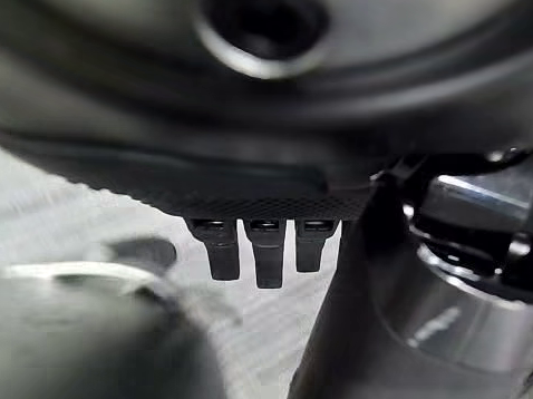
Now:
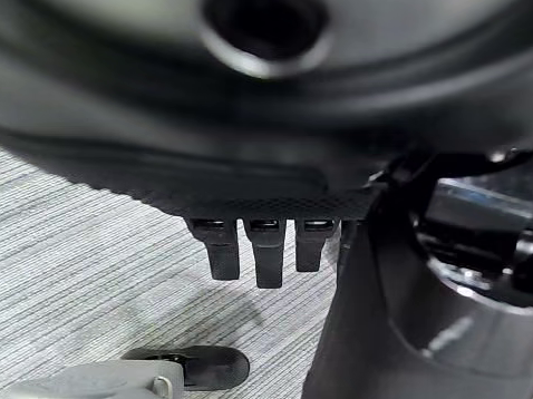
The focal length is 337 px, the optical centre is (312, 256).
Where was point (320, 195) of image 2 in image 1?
on the gripper
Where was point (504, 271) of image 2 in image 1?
on the gripper
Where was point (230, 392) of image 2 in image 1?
hidden
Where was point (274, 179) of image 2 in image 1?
on the gripper
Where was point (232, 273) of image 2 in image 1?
on the gripper
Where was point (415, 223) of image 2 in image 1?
on the gripper
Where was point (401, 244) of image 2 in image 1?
on the gripper
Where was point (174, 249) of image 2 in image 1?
hidden
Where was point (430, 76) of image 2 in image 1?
on the gripper
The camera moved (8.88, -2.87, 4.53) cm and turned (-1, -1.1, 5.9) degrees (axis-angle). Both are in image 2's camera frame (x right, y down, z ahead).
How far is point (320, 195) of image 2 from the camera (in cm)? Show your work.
Same point in image 1: it moves with the camera, so can't triangulate
Depth by eye ≈ 7.5 cm
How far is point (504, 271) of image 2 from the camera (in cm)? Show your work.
Same point in image 1: it moves with the camera, so can't triangulate
Depth by eye ≈ 6.2 cm
